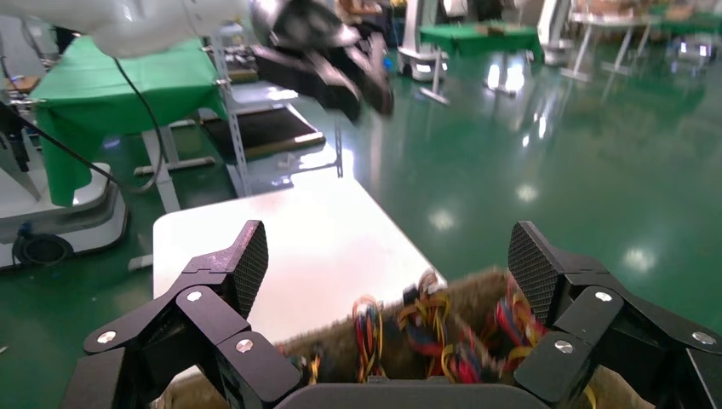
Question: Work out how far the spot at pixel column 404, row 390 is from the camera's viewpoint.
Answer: About 64 mm.

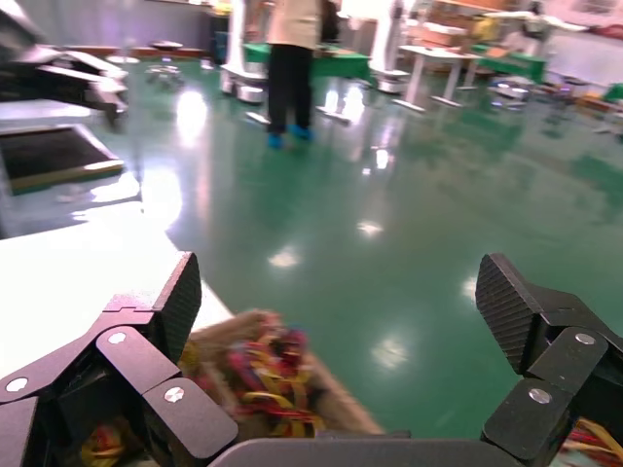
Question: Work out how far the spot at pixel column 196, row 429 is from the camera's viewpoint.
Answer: About 71 mm.

